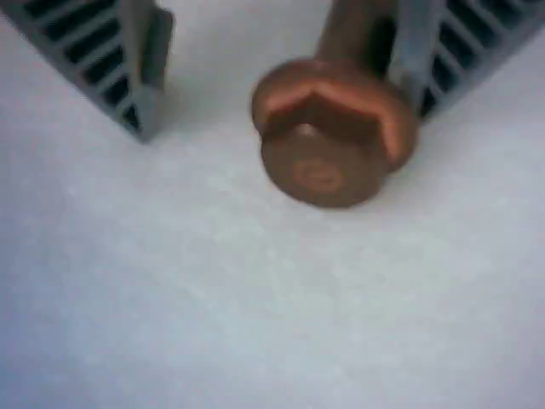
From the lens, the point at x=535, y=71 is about 11 cm away.
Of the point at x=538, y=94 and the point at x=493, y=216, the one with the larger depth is the point at x=493, y=216.
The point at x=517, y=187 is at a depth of 13 cm.
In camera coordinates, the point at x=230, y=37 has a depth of 10 cm.
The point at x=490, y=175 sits 13 cm from the camera.
